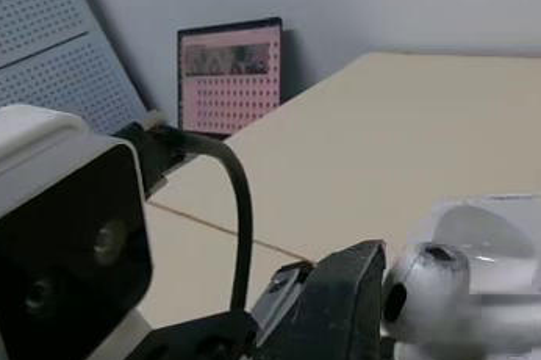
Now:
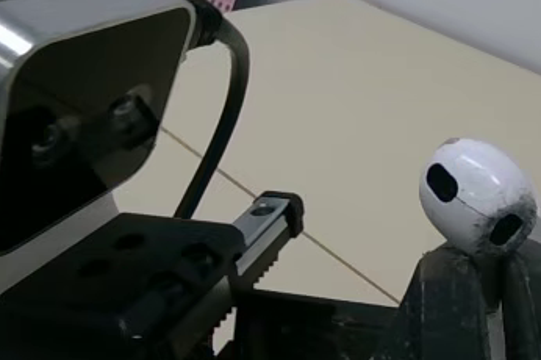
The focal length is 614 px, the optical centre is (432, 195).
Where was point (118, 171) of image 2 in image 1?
[129, 297]
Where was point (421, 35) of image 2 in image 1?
[450, 64]
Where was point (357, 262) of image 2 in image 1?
hidden
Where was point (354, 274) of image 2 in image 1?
hidden
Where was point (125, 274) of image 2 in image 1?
out of view
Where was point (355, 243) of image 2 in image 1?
hidden
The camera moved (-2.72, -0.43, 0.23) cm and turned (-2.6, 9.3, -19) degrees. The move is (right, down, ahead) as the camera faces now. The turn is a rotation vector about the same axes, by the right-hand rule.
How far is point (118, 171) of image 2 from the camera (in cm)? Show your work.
Same point in image 1: (129, 297)
Lens distortion: small
Without the rotation = (129, 297) rotated by (2.6, -9.3, 19) degrees = (-19, 146)
Parallax in x = -19 - 118 = -137 px
Pixels from centre = -19 - 432 = -451 px
Depth = (focal length · move right - pixels from centre · move ahead) / parallax = (614 · (-2.72) - (-451) · 0.23) / (-137) = (-1670.08 - (-103.73)) / (-137) = -1566.35 / (-137) = 11.4 cm
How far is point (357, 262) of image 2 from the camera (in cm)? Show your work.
Same point in image 1: hidden, so can't triangulate
Estimated depth ≈ 38.2 cm
